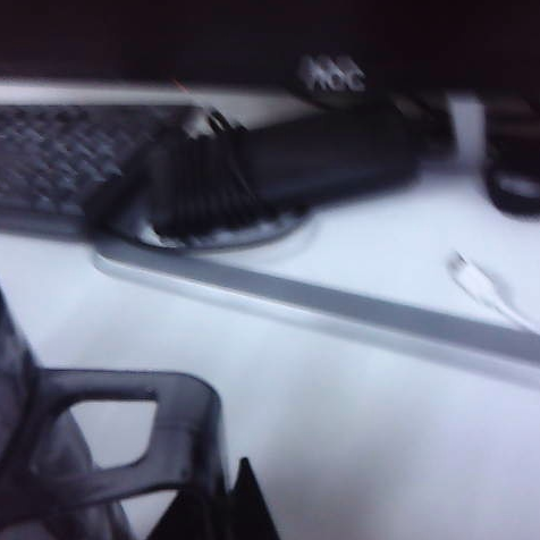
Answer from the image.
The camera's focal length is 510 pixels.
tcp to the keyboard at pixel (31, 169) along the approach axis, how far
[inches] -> 9.8 inches
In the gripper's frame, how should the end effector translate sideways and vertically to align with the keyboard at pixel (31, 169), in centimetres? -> 15.1 centimetres left, 3.8 centimetres down
